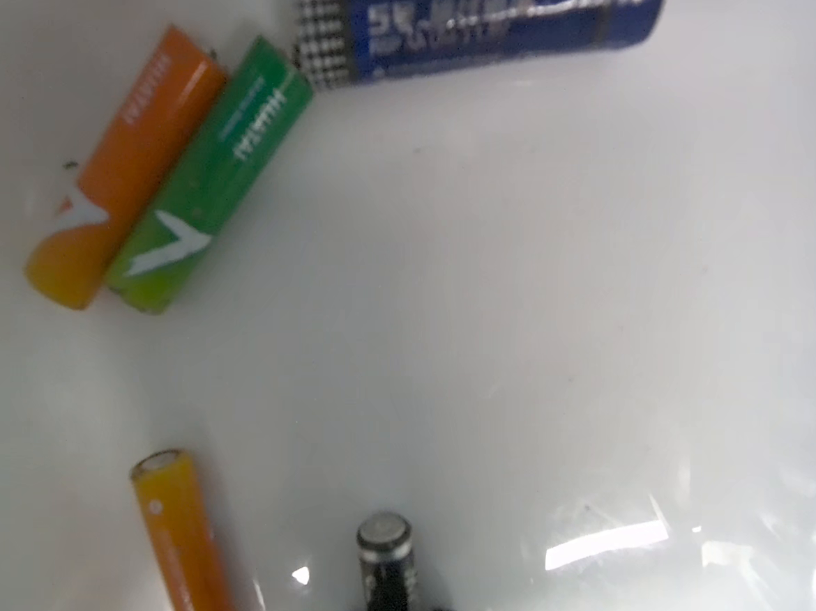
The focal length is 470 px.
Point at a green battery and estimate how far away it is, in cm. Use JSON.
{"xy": [266, 97], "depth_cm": 6.6}
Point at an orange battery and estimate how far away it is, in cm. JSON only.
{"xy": [182, 80], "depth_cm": 6.6}
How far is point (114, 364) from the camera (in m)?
0.083
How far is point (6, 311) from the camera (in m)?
0.081
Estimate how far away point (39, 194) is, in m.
0.076
